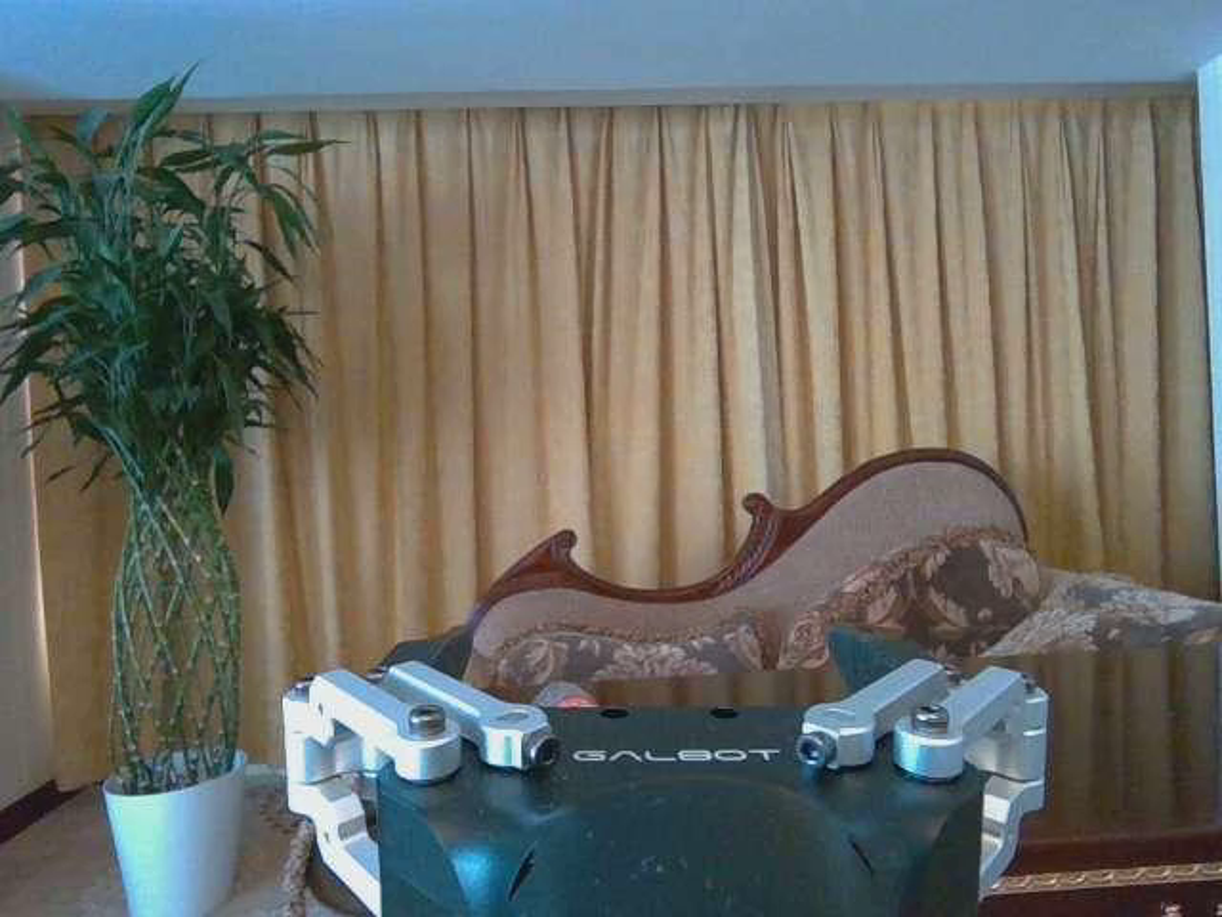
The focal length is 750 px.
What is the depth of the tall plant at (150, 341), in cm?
182.5
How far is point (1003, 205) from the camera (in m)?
2.81
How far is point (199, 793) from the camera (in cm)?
187.3
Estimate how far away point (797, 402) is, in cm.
276.3
